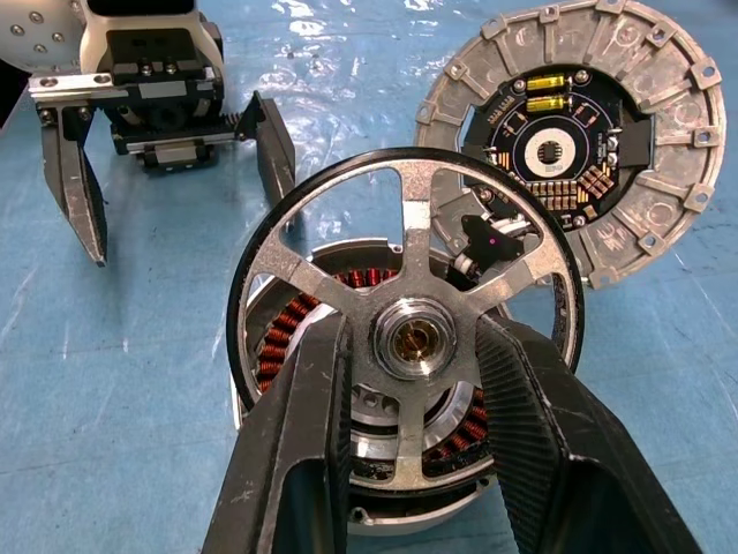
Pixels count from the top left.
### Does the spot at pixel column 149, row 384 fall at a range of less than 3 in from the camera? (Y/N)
N

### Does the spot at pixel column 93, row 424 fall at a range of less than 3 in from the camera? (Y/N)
N

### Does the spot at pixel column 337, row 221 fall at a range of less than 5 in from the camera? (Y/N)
N

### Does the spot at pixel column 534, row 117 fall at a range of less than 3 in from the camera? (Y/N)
N

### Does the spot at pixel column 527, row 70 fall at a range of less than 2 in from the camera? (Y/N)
N

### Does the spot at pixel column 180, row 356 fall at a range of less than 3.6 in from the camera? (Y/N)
N

